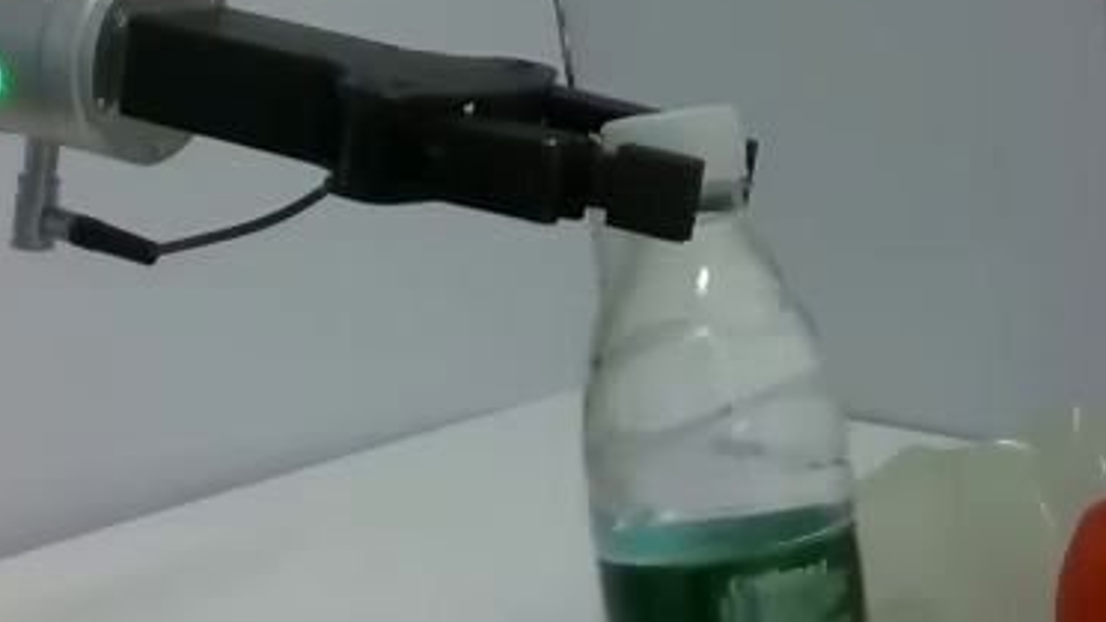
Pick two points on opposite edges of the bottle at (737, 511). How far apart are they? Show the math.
Real span ~ 5.5 cm
Opposite edges: (596, 528), (850, 499)
Span in the image = sqrt((850 - 596)**2 + (528 - 499)**2) = 256 px
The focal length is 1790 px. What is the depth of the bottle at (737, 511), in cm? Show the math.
Distance = focal length * real span / span in the image = 1790 * 5.5 / 256 = 38.5 cm
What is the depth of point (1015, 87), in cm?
72.7
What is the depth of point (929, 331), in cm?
80.6
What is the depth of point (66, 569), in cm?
82.3
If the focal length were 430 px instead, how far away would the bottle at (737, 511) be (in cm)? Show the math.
Distance = focal length * real span / span in the image = 430 * 5.5 / 256 = 9.2 cm
